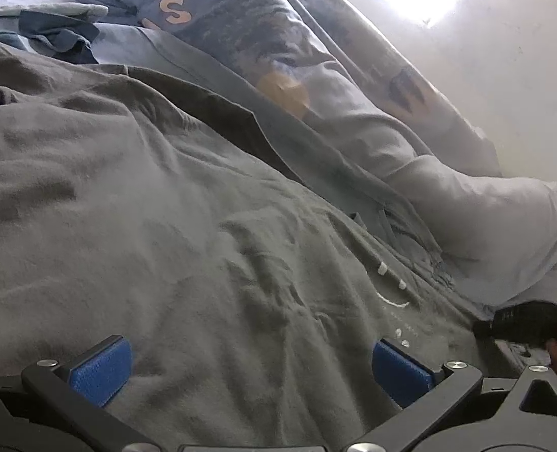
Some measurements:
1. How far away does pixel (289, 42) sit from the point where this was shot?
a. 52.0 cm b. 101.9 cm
a
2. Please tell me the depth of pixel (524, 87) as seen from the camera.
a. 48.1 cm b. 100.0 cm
b
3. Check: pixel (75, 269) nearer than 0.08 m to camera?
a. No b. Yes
a
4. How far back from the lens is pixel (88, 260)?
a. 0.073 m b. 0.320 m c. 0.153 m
c
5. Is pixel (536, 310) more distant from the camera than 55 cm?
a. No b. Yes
a
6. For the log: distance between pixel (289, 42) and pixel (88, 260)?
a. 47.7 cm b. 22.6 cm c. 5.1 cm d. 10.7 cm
a
